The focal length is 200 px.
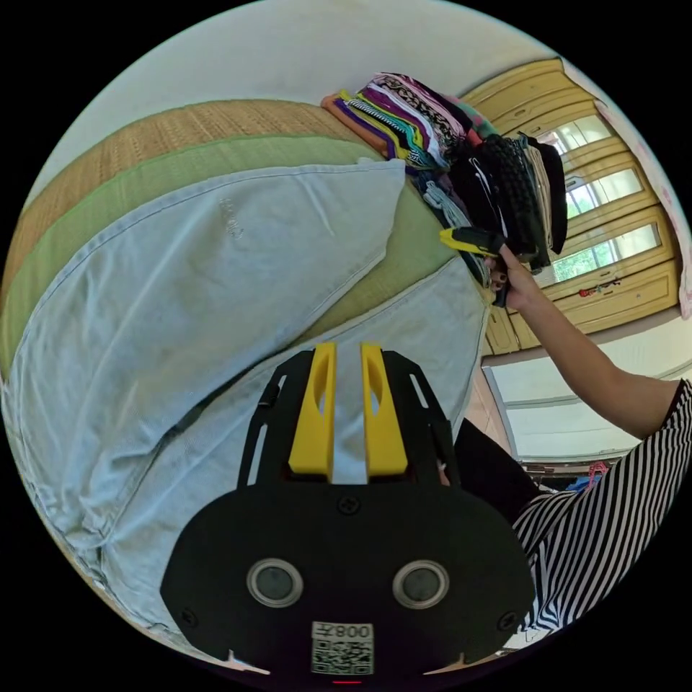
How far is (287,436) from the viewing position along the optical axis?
0.07 meters

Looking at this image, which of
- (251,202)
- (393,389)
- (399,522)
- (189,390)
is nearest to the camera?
(399,522)

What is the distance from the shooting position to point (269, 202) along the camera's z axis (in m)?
0.22

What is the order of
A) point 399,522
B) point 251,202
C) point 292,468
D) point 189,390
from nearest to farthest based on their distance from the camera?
point 399,522 → point 292,468 → point 189,390 → point 251,202

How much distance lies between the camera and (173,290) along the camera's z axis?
148 mm

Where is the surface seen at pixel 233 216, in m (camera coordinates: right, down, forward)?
(-0.144, -0.166, 0.192)

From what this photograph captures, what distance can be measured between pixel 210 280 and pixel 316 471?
20.6 cm

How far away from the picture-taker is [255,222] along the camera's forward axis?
0.21 m

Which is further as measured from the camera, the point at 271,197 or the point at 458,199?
the point at 458,199

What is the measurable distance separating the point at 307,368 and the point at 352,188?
40.3 cm

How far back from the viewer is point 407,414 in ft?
0.26

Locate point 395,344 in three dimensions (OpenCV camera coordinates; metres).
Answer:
(0.061, -0.011, 0.274)

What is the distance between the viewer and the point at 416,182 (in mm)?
514

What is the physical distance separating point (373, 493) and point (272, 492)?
2.9cm

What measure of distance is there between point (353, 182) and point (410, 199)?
217 mm

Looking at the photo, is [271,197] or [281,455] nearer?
[281,455]

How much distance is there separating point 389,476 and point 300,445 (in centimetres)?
3.3

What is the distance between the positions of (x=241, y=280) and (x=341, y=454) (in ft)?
0.69

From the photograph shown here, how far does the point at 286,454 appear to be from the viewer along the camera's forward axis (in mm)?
65

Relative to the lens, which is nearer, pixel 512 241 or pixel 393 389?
pixel 393 389

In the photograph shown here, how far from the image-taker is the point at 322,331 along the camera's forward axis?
0.731ft

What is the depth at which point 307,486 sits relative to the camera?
0.167 ft

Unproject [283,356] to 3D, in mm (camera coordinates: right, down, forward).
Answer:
(-63, 4, 186)
